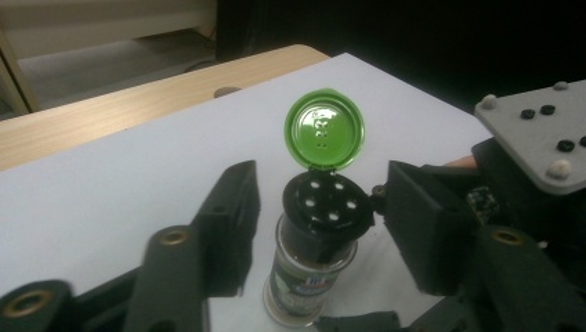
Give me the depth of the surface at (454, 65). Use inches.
around 22.5 in
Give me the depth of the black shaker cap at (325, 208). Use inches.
around 4.9 in
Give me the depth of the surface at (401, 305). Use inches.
around 8.5 in
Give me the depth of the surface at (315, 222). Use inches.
around 4.8 in
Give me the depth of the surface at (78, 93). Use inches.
around 55.7 in
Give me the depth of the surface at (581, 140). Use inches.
around 4.4 in
